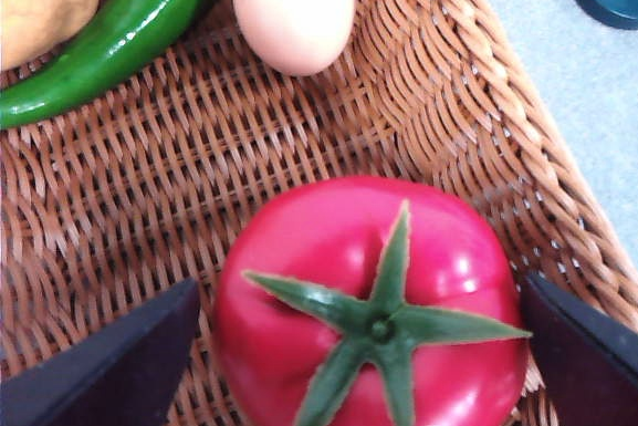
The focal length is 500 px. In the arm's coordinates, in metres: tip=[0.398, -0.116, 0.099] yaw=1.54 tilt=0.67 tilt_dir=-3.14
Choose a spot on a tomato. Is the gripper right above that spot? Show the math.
Tomato: pixel (370, 313)
Going straight down, the gripper lands at: (366, 289)
Offset right in the picture ≈ 0.001 m
Offset up in the picture ≈ -0.006 m
Picture right, in the arm's axes = (cos(yaw), sin(yaw)) = (cos(1.54), sin(1.54)) = (0.031, 1.000)
Picture up, in the arm's axes = (-sin(yaw), cos(yaw)) = (-1.000, 0.031)
Move = offset right * picture right + offset up * picture up = 0.001 * (0.031, 1.000) + (-0.006) * (-1.000, 0.031) = (0.006, 0.001) m
Goal = tip + move = (0.398, -0.116) + (0.006, 0.001) = (0.404, -0.115) m
Length of the move = sqrt(0.006^2 + 0.001^2) = 0.006 m
Lined up (within 0.02 m)? 0.006 < 0.02, so yes
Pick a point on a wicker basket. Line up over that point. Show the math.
Wicker basket: pixel (487, 157)
Going straight down, the gripper lands at: (366, 289)
Offset right in the picture ≈ 0.037 m
Offset up in the picture ≈ 0.040 m
Picture right, in the arm's axes = (cos(yaw), sin(yaw)) = (cos(1.54), sin(1.54)) = (0.031, 1.000)
Picture up, in the arm's axes = (-sin(yaw), cos(yaw)) = (-1.000, 0.031)
Move = offset right * picture right + offset up * picture up = 0.037 * (0.031, 1.000) + 0.040 * (-1.000, 0.031) = (-0.039, 0.038) m
Goal = tip + move = (0.398, -0.116) + (-0.039, 0.038) = (0.359, -0.078) m
Length of the move = sqrt((-0.039)^2 + 0.038^2) = 0.054 m
Lined up already (within 0.02 m)? 0.054 >= 0.02, so no
